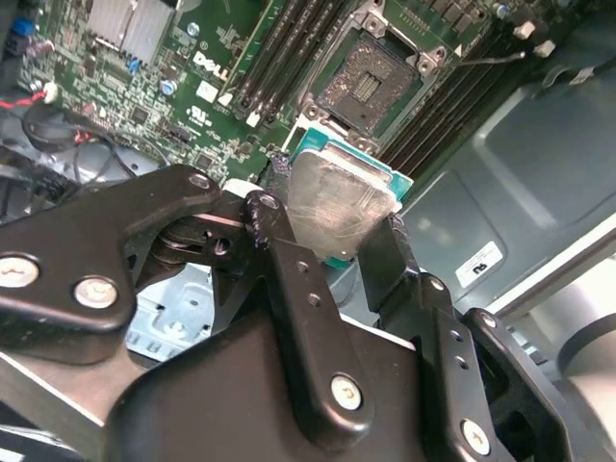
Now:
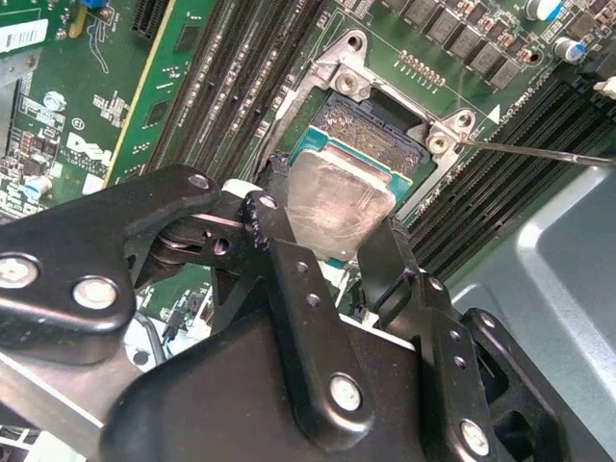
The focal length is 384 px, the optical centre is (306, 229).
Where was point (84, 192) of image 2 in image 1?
[196, 94]
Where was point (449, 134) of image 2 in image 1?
[430, 60]
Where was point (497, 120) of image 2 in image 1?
[459, 54]
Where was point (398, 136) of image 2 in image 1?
[400, 61]
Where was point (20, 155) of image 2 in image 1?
[160, 66]
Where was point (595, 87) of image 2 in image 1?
[513, 32]
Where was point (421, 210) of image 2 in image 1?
[412, 116]
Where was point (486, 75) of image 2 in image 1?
[453, 24]
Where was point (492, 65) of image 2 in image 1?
[457, 18]
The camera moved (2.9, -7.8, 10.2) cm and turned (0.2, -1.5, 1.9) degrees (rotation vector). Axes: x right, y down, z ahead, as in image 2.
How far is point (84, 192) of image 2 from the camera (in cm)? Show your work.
In image 1: (196, 94)
Lens distortion: small
Corrected for the turn = (196, 94) rotated by (-0.2, 1.5, -1.9) degrees = (203, 100)
Parallax in x = 203 - 84 = 119 px
Pixels from centre = 203 - 306 = -103 px
Depth = (focal length × move right - pixels from centre × move ahead) / parallax = (384 × 2.9 - (-103) × 10.2) / 119 = (1113.6 - (-1050.6)) / 119 = 2164.2 / 119 = 18.2 cm
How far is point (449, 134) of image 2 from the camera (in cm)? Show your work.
In image 1: (430, 60)
Lens distortion: small
Corrected for the turn = (430, 60) rotated by (-0.2, 1.5, -1.9) degrees = (435, 56)
Parallax in y = 56 - 134 = -78 px
Pixels from centre = 56 - 229 = -173 px
Depth = (focal length × move down - pixels from centre × move ahead) / parallax = (384 × (-7.8) - (-173) × 10.2) / (-78) = (-2995.2 - (-1764.6)) / (-78) = -1230.6 / (-78) = 15.8 cm
